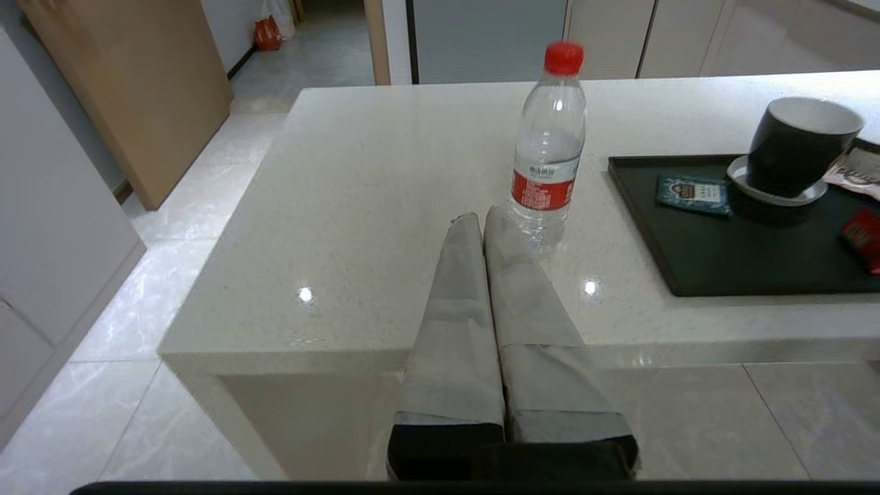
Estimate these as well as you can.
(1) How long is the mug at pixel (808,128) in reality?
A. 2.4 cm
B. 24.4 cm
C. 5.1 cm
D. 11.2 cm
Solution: D.
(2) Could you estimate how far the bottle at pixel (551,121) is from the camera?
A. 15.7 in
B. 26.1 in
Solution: A.
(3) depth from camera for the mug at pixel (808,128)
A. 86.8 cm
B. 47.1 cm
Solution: B.
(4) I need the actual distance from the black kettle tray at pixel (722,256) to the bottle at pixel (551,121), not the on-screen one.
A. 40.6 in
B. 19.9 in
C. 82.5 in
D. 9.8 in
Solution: D.
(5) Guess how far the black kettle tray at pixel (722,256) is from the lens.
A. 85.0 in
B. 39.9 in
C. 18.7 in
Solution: C.
